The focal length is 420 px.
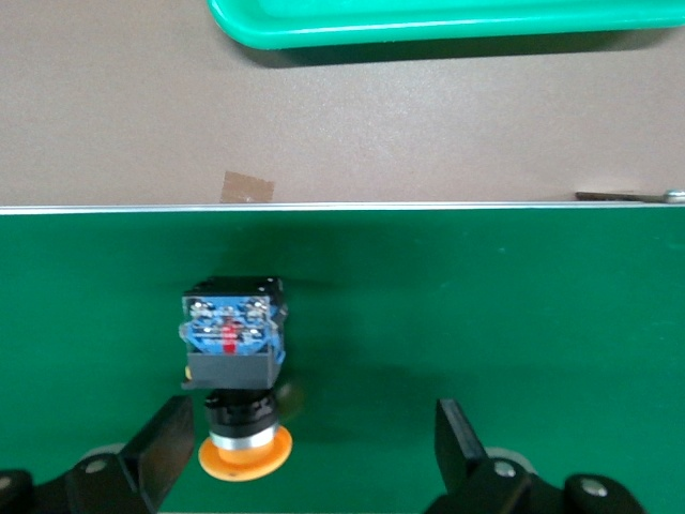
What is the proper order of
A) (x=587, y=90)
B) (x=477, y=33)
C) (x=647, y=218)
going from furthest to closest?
1. (x=587, y=90)
2. (x=477, y=33)
3. (x=647, y=218)

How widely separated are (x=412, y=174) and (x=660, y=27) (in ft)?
0.45

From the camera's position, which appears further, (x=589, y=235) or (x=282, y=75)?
(x=282, y=75)

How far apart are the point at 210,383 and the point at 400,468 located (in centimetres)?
10.0

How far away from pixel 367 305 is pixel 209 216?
7.6cm

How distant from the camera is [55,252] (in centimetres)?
17.7

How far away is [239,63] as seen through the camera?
0.23 meters

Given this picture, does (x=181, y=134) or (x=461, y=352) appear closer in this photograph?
(x=461, y=352)

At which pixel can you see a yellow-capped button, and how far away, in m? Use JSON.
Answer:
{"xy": [234, 358], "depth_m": 0.152}

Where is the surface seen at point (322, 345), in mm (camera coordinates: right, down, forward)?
(-10, 38, 182)

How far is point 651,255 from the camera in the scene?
0.17 metres

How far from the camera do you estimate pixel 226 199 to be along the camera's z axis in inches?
9.58

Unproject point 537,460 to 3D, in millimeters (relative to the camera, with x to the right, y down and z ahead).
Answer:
(90, 94, 191)

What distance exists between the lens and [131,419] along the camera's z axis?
192mm

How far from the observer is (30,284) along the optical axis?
180 mm

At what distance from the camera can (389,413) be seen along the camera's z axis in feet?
0.62

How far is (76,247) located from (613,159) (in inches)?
10.93

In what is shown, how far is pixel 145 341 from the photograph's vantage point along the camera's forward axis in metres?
0.18
